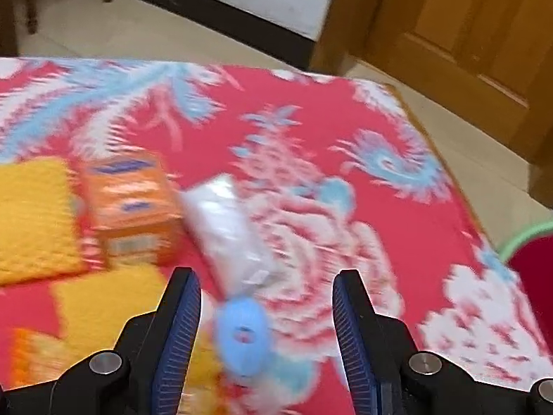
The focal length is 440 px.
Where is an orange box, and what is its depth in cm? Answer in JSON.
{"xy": [133, 208], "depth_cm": 20.3}
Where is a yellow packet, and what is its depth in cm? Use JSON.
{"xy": [13, 225], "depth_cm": 20.6}
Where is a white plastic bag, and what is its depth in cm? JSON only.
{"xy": [228, 232], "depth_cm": 22.8}
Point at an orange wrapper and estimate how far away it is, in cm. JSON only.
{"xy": [38, 356], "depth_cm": 16.5}
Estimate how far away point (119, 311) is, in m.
0.181
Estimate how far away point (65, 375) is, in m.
0.070
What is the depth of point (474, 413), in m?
0.061
